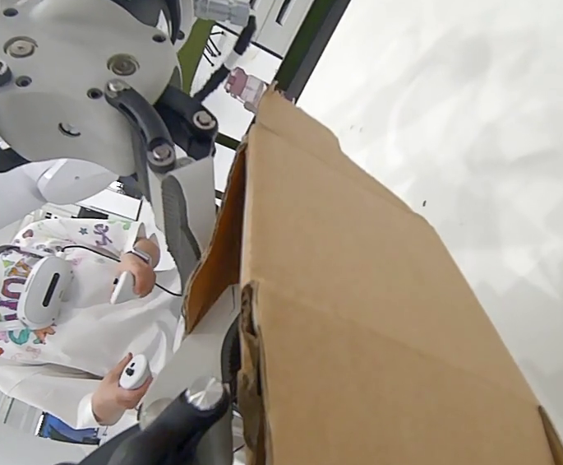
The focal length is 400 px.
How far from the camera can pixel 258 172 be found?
112mm

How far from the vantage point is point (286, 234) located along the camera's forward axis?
95 mm

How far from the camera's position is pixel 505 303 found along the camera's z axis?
0.707 ft

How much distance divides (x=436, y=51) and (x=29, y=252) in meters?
0.88

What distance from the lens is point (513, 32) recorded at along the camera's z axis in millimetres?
269

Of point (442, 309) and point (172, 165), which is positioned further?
point (172, 165)

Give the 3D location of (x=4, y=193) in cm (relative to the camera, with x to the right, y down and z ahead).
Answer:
(-31.3, -4.6, 43.3)

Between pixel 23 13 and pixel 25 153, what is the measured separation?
0.178 ft

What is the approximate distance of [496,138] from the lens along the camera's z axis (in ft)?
0.84

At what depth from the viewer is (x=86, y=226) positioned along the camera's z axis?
3.025 feet

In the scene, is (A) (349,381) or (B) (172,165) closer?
(A) (349,381)

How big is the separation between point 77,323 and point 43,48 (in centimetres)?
80.9

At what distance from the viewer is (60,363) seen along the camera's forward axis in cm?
81.0

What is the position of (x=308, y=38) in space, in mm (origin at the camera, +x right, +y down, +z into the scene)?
(74, -552, 1166)

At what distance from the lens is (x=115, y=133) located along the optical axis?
0.15m

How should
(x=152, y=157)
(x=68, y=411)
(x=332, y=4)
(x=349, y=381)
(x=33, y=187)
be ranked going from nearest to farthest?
(x=349, y=381), (x=152, y=157), (x=33, y=187), (x=68, y=411), (x=332, y=4)

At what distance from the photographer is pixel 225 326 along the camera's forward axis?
9.9cm

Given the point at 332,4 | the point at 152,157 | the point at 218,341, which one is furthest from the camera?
the point at 332,4

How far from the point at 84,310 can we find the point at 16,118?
0.80 m

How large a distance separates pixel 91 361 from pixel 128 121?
2.750 feet

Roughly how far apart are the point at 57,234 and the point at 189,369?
940 millimetres

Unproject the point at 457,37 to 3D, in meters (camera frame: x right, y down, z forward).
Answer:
(0.137, -0.153, 0.320)

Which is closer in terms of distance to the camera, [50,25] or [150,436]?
[150,436]
